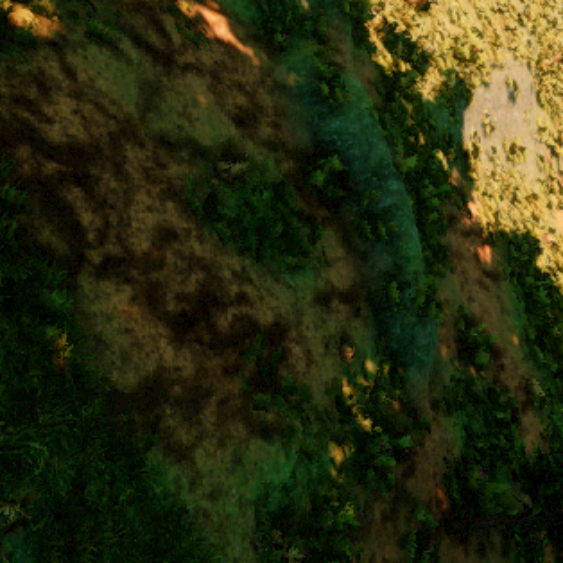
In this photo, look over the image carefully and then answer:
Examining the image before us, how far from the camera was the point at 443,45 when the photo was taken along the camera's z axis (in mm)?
13239

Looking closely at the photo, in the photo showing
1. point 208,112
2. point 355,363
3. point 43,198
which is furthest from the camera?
point 355,363

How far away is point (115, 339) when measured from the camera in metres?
4.63

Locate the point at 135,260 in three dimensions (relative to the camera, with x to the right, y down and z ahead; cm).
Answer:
(-132, -20, 505)

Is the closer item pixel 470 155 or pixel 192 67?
pixel 192 67

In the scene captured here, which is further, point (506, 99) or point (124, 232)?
point (506, 99)

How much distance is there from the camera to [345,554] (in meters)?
6.58

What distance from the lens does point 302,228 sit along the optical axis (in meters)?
7.79

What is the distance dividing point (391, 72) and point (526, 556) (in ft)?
27.5

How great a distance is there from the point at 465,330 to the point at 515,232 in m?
4.60

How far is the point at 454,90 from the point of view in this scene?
1308 centimetres

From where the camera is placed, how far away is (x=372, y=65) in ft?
36.1

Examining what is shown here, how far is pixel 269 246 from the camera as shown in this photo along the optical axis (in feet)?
22.2

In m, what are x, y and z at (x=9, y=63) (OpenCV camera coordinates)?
(-2.30, -1.84, 4.40)

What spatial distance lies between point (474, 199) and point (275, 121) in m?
7.47

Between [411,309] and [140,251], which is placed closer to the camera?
[140,251]

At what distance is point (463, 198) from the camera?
13.4 meters

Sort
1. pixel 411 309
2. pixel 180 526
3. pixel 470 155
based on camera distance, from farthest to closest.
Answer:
pixel 470 155 → pixel 411 309 → pixel 180 526

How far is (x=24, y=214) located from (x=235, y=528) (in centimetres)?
322

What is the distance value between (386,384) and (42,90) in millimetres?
5918

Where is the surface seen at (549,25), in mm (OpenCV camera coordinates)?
(9237, -8953, 20071)

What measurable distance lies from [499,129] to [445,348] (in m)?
7.73

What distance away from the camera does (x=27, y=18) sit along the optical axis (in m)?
4.57
